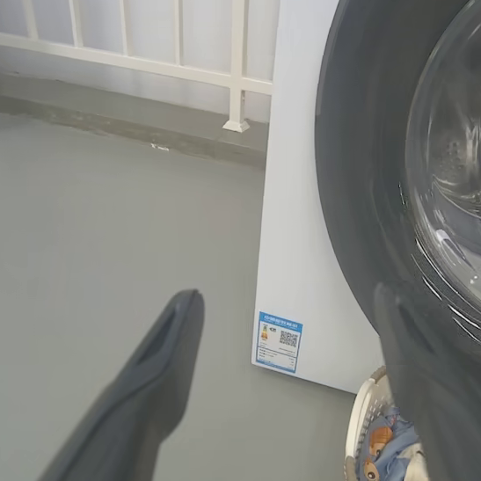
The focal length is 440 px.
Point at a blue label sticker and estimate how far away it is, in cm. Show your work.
Pixel: (280, 331)
Edges: (256, 339), (299, 345)
Span in pixels = sqrt((299 - 256)^2 + (345 - 339)^2) = 43 px
True span: about 6.6 cm
Distance = focal length * true span / span in pixels = 440 * 6.6 / 43 = 67.5 cm
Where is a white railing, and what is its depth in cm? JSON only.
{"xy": [233, 78], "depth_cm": 125.7}
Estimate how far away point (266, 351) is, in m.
0.67
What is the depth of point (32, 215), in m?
1.02
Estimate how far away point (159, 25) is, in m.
1.23
